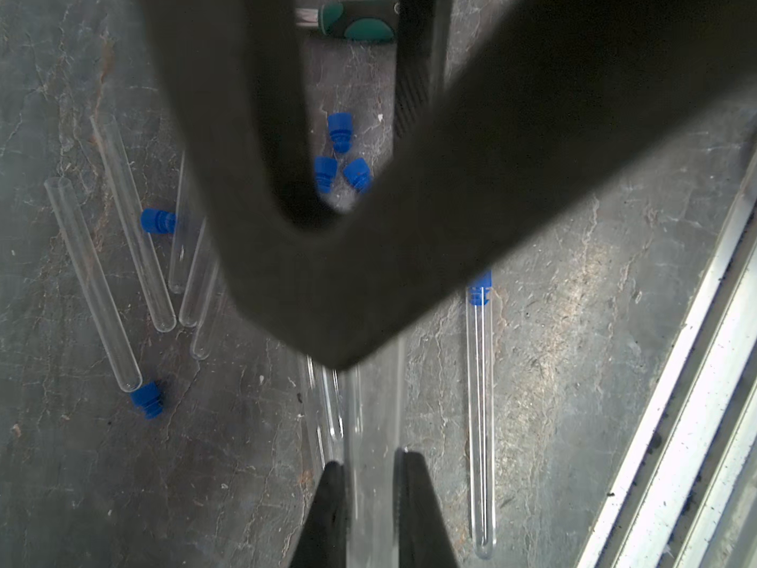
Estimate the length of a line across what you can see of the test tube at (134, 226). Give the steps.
Real span ≈ 15.2 cm
Opposite edges: (102, 120), (166, 331)
Span in the image = √((166 - 102)² + (331 - 120)²) = 220 px
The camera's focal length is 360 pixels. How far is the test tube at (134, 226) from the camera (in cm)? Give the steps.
Distance from the camera = focal length · real span / span in the image = 360 · 15.2 / 220 = 24.9 cm
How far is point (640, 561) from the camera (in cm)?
20.8
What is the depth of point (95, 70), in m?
0.263
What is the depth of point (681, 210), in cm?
21.4
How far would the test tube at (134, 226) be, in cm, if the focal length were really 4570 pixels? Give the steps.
Distance from the camera = focal length · real span / span in the image = 4570 · 15.2 / 220 = 315.7 cm
